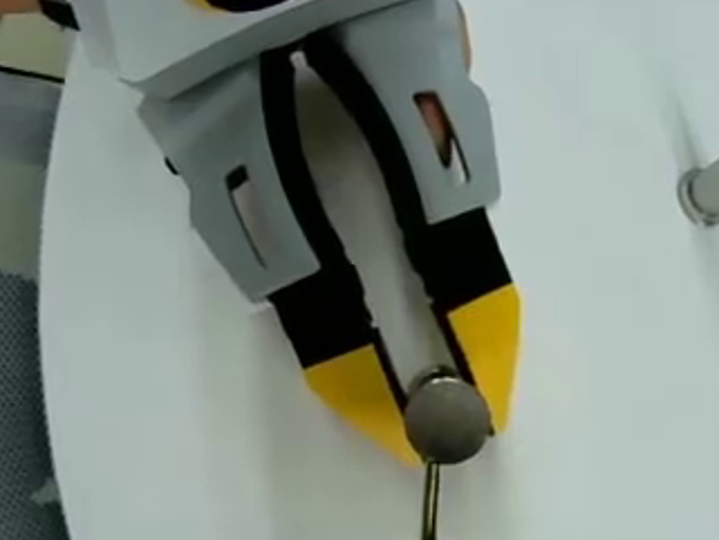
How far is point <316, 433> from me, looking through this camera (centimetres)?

approximately 16.5 centimetres

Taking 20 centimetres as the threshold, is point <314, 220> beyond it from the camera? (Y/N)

N

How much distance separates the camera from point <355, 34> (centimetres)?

approximately 10.6 centimetres

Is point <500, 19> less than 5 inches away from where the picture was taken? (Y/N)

N

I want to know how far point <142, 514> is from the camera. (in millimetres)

approximately 167 millimetres

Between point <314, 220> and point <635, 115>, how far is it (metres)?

approximately 0.149 metres

